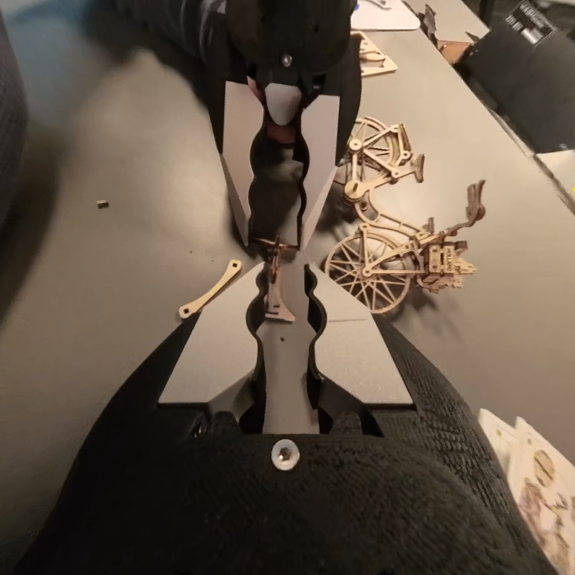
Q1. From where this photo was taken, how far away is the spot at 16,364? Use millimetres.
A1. That's 137 mm.

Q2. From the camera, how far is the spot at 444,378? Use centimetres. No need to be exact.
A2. Roughly 7 cm from the viewpoint.

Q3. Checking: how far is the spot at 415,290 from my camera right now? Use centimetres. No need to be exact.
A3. About 21 cm.

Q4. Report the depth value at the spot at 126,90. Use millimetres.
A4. The depth is 229 mm.

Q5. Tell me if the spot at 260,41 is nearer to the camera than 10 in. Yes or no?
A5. Yes.

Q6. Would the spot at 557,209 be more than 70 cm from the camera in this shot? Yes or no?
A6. No.

